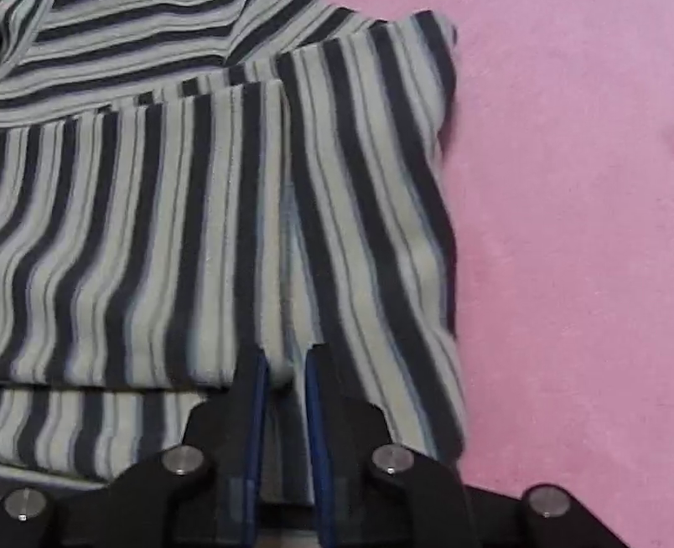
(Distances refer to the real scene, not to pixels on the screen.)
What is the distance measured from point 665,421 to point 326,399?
10.2 centimetres

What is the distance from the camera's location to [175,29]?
20.5 cm

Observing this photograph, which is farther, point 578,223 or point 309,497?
point 578,223

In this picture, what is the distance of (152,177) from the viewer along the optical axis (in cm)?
16.7

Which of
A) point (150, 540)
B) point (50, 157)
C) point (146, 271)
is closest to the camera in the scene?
point (150, 540)

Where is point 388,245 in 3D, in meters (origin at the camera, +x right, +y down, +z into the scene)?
(0.015, -0.008, 0.145)

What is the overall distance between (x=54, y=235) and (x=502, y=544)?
0.542 feet

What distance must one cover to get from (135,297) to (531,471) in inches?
4.84

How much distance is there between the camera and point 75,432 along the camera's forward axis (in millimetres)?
129

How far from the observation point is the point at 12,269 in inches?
6.11

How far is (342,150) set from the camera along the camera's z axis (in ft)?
0.526

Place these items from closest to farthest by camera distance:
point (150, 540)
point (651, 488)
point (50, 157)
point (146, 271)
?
point (150, 540)
point (651, 488)
point (146, 271)
point (50, 157)

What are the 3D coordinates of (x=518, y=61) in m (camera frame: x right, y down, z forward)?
(0.077, -0.085, 0.190)

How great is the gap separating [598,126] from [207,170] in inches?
5.69

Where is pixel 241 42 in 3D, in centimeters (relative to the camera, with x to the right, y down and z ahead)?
(-3.9, -9.6, 19.5)

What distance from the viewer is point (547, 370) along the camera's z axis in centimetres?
13.4

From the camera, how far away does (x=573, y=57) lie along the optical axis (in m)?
0.189

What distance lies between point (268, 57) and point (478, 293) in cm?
12.0

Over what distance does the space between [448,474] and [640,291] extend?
102 mm

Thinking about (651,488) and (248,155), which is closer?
(651,488)

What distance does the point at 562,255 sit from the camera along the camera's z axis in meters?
0.149

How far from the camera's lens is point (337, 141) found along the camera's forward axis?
0.533 feet

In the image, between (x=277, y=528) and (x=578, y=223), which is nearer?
(x=277, y=528)
